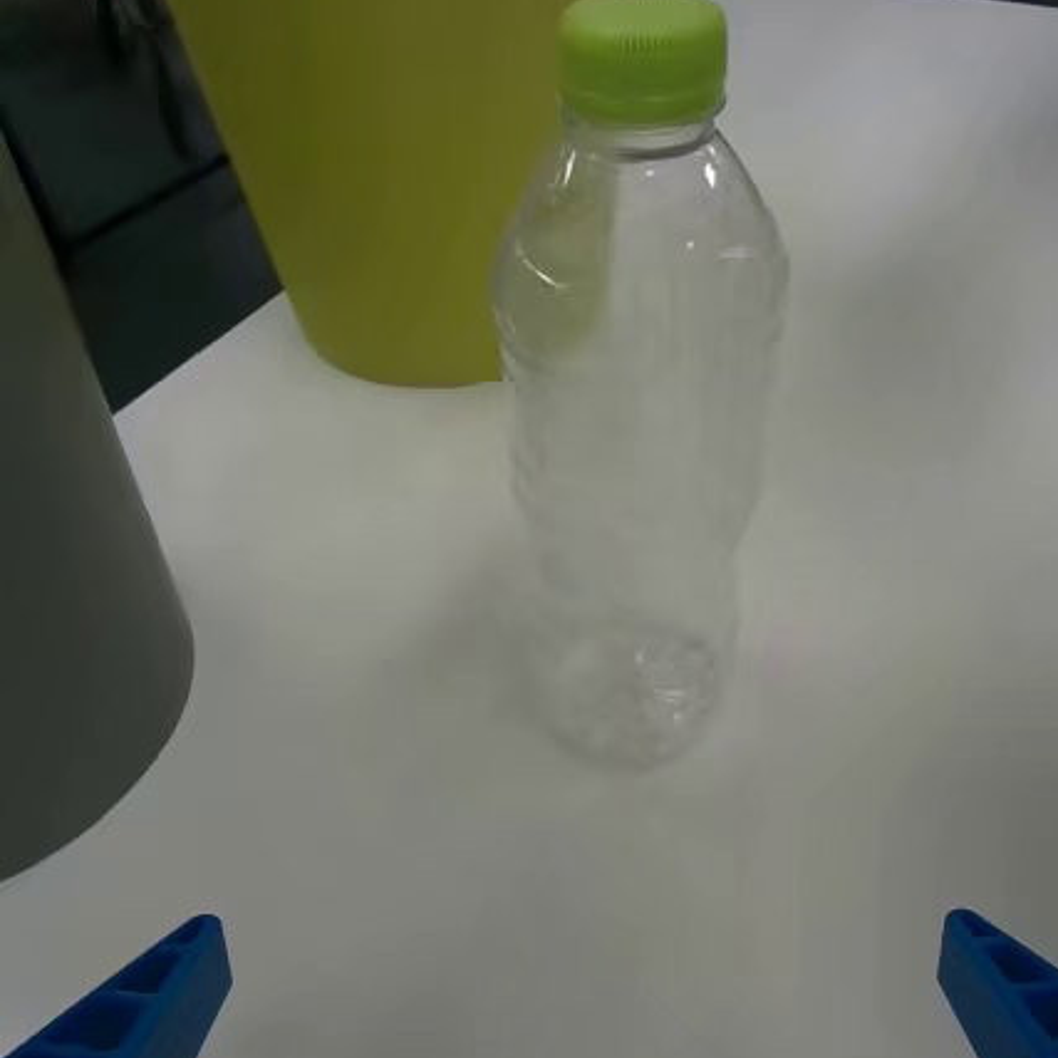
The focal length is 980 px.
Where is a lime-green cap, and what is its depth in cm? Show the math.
Location: (618, 55)
Edge pixels: (561, 56), (724, 56)
Apparent size = 724 - 561 = 163 px
Real size ≈ 2.9 cm
Distance = focal length × real size / apparent size = 980 × 2.9 / 163 = 17.4 cm
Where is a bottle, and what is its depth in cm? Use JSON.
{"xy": [642, 303], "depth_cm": 19.3}
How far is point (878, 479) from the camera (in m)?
0.396
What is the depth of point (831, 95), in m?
0.641
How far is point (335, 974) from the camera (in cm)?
27.3
